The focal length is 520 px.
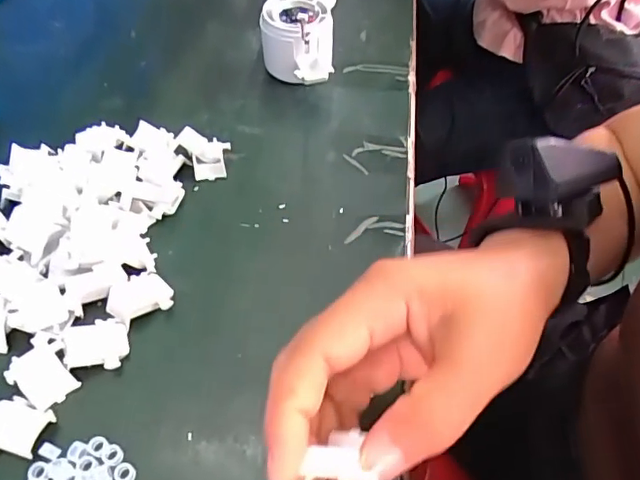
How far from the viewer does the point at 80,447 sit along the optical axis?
0.845 feet

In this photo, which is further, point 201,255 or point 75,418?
point 201,255

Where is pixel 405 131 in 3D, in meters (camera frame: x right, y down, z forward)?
(0.068, -0.087, 0.409)

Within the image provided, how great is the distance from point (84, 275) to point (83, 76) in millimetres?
219

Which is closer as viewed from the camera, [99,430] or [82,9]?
[99,430]

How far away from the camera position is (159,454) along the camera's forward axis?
260mm

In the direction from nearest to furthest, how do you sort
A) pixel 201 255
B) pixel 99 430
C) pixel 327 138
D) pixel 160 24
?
pixel 99 430 < pixel 201 255 < pixel 327 138 < pixel 160 24

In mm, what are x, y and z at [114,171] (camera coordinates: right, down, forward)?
(-138, -47, 360)

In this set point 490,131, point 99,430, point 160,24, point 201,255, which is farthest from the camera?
point 490,131

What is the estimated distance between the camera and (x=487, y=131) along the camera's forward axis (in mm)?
754

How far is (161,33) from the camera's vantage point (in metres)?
0.485

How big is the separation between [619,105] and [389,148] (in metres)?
0.460

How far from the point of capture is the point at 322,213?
1.158 feet

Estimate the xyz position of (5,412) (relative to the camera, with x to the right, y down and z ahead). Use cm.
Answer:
(-15.3, 8.5, 26.4)

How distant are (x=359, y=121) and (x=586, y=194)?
0.211 metres

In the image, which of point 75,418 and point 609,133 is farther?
point 609,133

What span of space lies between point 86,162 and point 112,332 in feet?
0.436

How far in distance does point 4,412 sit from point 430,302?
0.217 meters

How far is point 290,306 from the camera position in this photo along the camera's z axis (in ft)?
1.025

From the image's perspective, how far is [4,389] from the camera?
0.270 m

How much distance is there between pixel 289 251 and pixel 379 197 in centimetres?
7.6

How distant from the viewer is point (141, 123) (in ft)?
1.255

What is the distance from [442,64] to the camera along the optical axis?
2.885 feet
